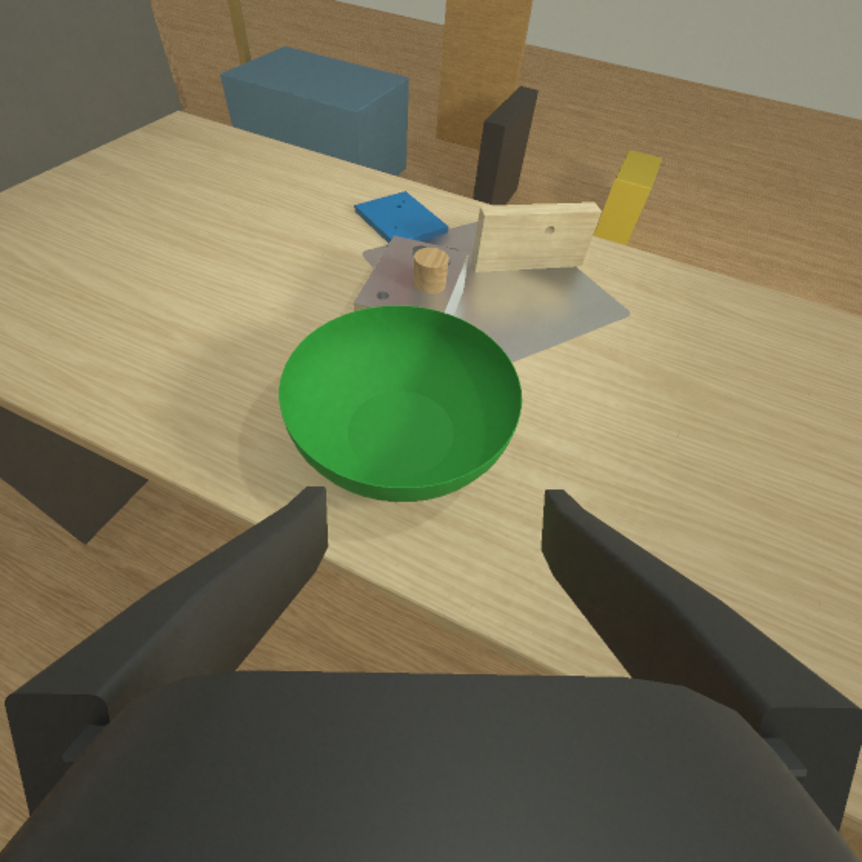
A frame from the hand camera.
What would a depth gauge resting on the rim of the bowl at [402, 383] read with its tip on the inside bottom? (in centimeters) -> Roughly 8.2 centimetres.
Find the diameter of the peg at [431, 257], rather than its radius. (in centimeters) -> Roughly 4.4 centimetres.
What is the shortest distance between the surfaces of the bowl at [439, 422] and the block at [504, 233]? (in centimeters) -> Roughly 22.2 centimetres.
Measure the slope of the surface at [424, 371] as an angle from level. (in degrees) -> Roughly 34°.
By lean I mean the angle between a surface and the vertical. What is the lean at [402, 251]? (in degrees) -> Roughly 89°.
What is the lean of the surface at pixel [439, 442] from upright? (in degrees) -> Roughly 90°.
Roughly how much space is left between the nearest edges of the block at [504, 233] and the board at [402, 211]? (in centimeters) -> Roughly 8.9 centimetres.
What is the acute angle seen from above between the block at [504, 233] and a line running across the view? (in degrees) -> Roughly 11°.
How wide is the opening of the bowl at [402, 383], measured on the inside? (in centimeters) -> Roughly 24.7 centimetres.
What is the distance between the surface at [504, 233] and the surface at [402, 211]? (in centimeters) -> Roughly 21.6 centimetres.
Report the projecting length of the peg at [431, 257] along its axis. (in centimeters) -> Roughly 3.9 centimetres.
